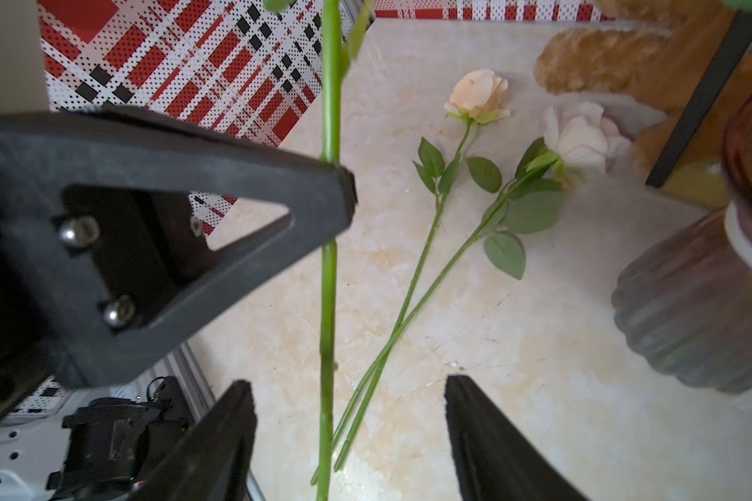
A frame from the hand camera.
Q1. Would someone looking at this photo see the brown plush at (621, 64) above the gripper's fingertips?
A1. Yes.

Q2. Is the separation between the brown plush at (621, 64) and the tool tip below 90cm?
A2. Yes.

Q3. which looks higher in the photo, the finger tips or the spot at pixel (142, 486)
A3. The finger tips.

